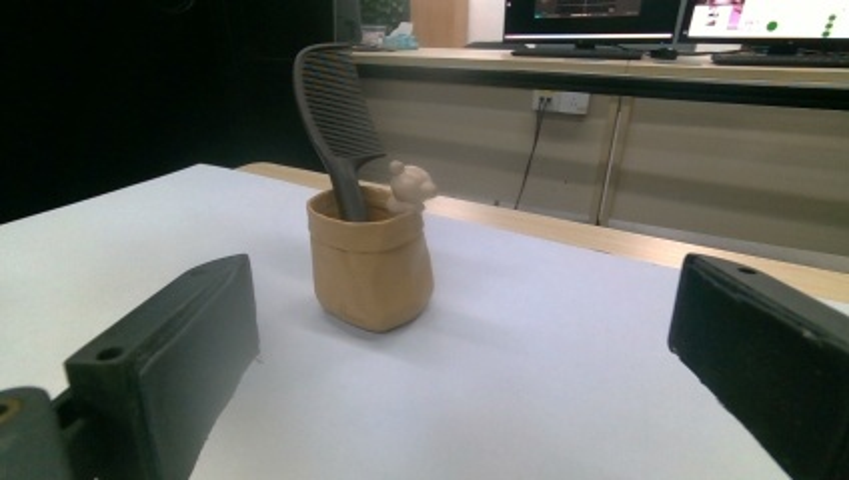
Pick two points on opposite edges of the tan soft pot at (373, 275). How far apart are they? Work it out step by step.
Actual size ~ 7.7 cm
Edges: (312, 265), (428, 253)
Apparent size = sqrt((428 - 312)**2 + (265 - 253)**2) = 117 px
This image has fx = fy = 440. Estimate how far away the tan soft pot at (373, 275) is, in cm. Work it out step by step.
Depth = focal length * actual size / apparent size = 440 * 7.7 / 117 = 29.0 cm
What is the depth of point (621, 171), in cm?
138.2
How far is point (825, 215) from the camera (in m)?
1.161
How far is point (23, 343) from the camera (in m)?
0.282
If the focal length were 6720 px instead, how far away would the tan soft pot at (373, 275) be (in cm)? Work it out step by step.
Depth = focal length * actual size / apparent size = 6720 * 7.7 / 117 = 442.3 cm
